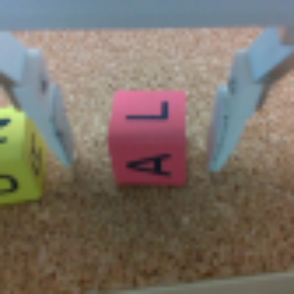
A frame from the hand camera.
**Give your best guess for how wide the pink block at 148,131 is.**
approx. 3.3 centimeters

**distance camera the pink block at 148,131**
approx. 16.6 centimeters

